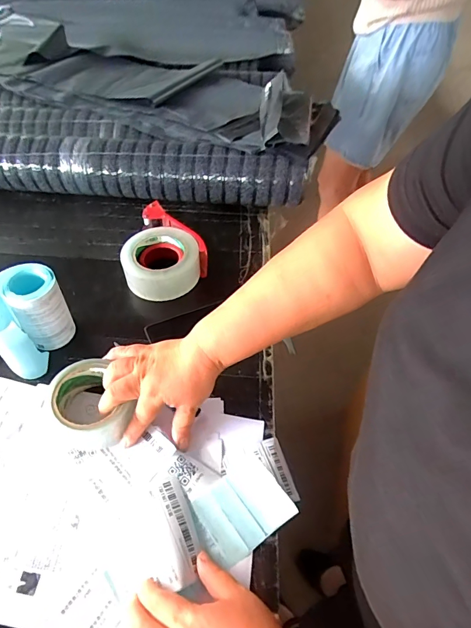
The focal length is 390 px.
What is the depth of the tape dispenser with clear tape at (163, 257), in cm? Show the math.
Endpoints: (130, 237), (193, 288)
True size: about 12.9 cm
Apparent size = sqrt((193 - 130)^2 + (288 - 237)^2) = 81 px
Depth = focal length * true size / apparent size = 390 * 12.9 / 81 = 62.1 cm
